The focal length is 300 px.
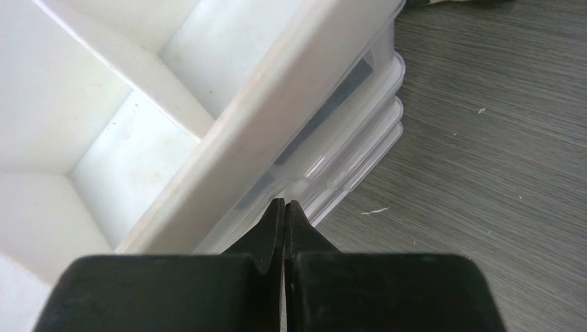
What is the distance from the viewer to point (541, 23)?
0.240 metres

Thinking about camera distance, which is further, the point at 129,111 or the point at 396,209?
the point at 396,209

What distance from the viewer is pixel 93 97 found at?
0.354 feet

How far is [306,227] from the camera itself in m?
0.104

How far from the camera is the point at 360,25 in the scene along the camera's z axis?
0.257 feet

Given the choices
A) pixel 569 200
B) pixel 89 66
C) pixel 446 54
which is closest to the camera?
pixel 89 66

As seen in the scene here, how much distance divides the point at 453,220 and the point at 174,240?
23.8cm

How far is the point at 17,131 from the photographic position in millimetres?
101

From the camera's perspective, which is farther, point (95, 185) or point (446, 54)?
point (446, 54)

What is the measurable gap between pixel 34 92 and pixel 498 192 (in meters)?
0.295

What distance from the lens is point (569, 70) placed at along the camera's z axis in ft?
0.759

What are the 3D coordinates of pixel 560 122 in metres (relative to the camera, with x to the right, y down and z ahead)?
(0.211, -0.037, 0.231)

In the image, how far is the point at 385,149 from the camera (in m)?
0.260

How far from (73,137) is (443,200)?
0.259 meters

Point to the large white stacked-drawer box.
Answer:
(173, 124)

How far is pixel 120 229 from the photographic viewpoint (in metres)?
0.109

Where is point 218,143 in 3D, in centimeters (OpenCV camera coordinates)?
(-1.8, -0.6, 7.4)

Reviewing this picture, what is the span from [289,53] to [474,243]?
0.812 ft
